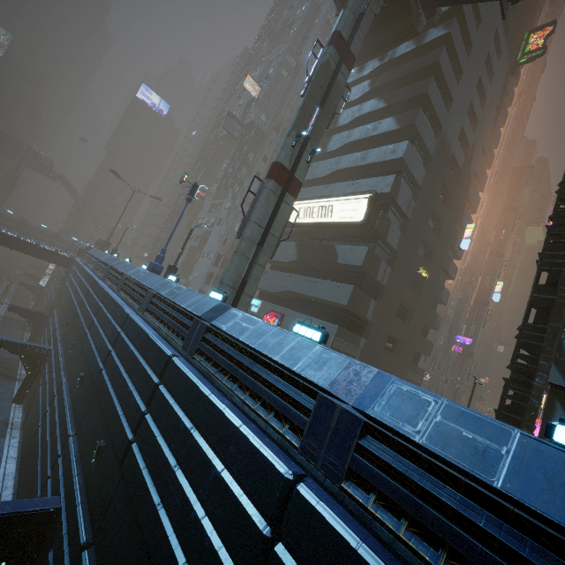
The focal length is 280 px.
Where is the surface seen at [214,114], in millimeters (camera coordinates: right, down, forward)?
(-18467, -45393, 76250)

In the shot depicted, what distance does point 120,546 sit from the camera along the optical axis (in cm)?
752

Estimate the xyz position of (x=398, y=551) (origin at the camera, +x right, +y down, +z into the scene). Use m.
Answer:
(1.55, 3.58, 3.77)

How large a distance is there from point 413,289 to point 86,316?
27238 millimetres

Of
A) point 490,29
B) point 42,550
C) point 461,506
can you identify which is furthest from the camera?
point 490,29

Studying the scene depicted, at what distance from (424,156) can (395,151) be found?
413cm

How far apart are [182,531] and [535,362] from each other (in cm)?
1507

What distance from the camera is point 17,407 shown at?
22.8m

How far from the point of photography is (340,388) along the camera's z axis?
18.2 ft

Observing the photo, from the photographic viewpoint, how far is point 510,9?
3020 cm

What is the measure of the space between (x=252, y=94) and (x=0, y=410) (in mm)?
53907

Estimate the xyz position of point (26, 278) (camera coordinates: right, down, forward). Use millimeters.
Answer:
(-67008, -1038, 73812)

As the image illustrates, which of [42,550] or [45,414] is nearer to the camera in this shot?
[42,550]

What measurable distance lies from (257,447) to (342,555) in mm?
2166

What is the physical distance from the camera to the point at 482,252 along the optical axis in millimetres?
46250

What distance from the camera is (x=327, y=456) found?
4910mm

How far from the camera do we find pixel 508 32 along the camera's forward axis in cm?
3100

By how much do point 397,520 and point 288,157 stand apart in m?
15.5

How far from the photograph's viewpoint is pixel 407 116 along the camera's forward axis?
2242cm

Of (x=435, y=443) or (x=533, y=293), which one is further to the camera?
(x=533, y=293)

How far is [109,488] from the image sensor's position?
29.8 feet

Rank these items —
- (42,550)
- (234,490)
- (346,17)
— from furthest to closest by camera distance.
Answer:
1. (346,17)
2. (42,550)
3. (234,490)

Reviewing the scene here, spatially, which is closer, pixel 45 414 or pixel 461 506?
pixel 461 506
